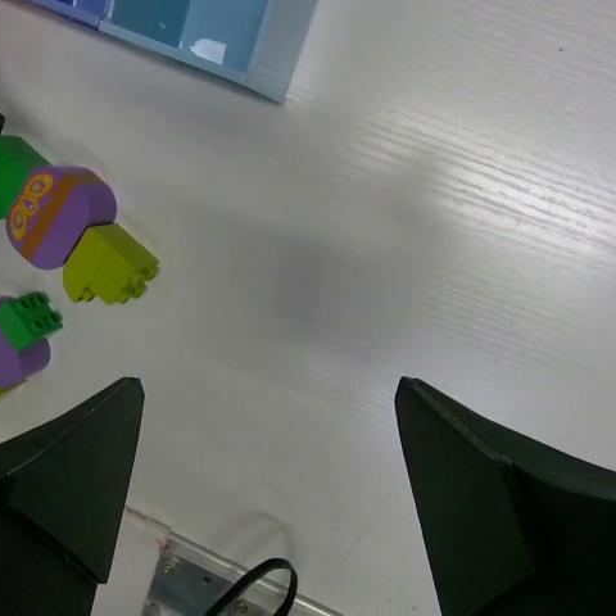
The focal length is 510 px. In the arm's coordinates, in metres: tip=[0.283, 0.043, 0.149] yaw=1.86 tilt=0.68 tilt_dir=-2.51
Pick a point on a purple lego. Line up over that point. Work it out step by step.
Purple lego: pixel (4, 366)
Going straight down, the gripper lands at: (342, 291)
Offset right in the picture ≈ -0.227 m
Offset up in the picture ≈ -0.055 m
Picture right, in the arm's axes = (cos(yaw), sin(yaw)) = (cos(1.86), sin(1.86)) = (-0.285, 0.958)
Picture up, in the arm's axes = (-sin(yaw), cos(yaw)) = (-0.958, -0.285)
Move = offset right × picture right + offset up × picture up = -0.227 × (-0.285, 0.958) + (-0.055) × (-0.958, -0.285) = (0.117, -0.202) m
Goal = tip + move = (0.283, 0.043) + (0.117, -0.202) = (0.400, -0.159) m
Length of the move = √(0.117² + (-0.202)²) = 0.233 m
Lined up already (within 0.02 m)? 0.233 ≥ 0.02, so no
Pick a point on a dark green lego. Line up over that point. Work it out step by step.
Dark green lego: pixel (27, 320)
Going straight down, the gripper lands at: (342, 291)
Offset right in the picture ≈ -0.208 m
Offset up in the picture ≈ -0.023 m
Picture right, in the arm's axes = (cos(yaw), sin(yaw)) = (cos(1.86), sin(1.86)) = (-0.285, 0.958)
Picture up, in the arm's axes = (-sin(yaw), cos(yaw)) = (-0.958, -0.285)
Move = offset right × picture right + offset up × picture up = -0.208 × (-0.285, 0.958) + (-0.023) × (-0.958, -0.285) = (0.081, -0.193) m
Goal = tip + move = (0.283, 0.043) + (0.081, -0.193) = (0.364, -0.150) m
Length of the move = √(0.081² + (-0.193)²) = 0.209 m
Lined up already (within 0.02 m)? 0.209 ≥ 0.02, so no
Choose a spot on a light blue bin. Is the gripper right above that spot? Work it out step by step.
Light blue bin: pixel (161, 26)
Going straight down, the gripper lands at: (342, 291)
Offset right in the picture ≈ -0.094 m
Offset up in the picture ≈ 0.146 m
Picture right, in the arm's axes = (cos(yaw), sin(yaw)) = (cos(1.86), sin(1.86)) = (-0.285, 0.958)
Picture up, in the arm's axes = (-sin(yaw), cos(yaw)) = (-0.958, -0.285)
Move = offset right × picture right + offset up × picture up = -0.094 × (-0.285, 0.958) + 0.146 × (-0.958, -0.285) = (-0.113, -0.132) m
Goal = tip + move = (0.283, 0.043) + (-0.113, -0.132) = (0.170, -0.089) m
Length of the move = √((-0.113)² + (-0.132)²) = 0.174 m
Lined up (within 0.02 m)? 0.174 ≥ 0.02, so no
